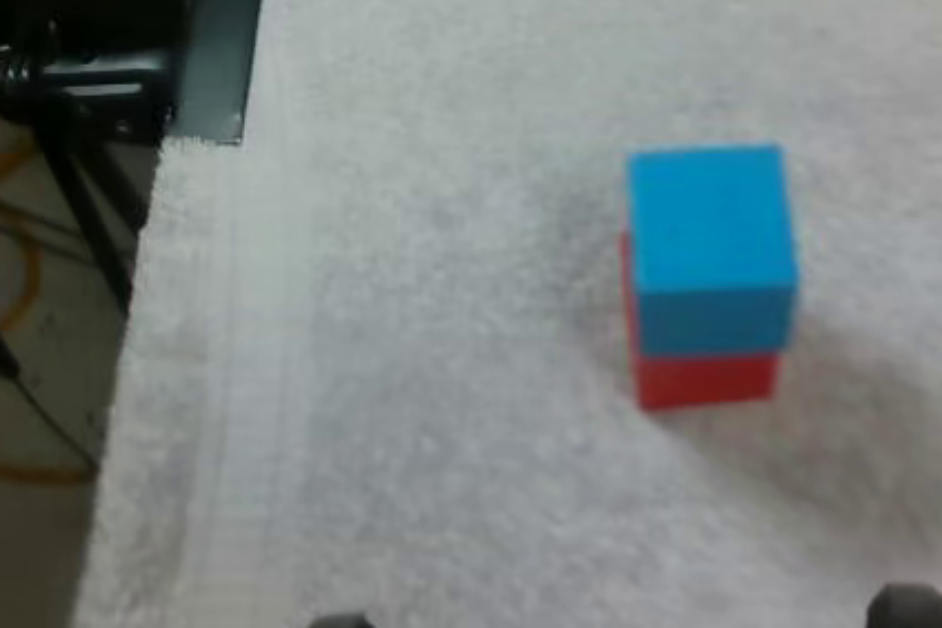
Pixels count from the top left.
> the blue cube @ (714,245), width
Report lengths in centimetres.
About 3.7 cm
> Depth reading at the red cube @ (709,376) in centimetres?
About 36.1 cm
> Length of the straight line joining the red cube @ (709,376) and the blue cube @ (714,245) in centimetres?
About 5.5 cm
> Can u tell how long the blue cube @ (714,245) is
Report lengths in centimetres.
About 5.2 cm
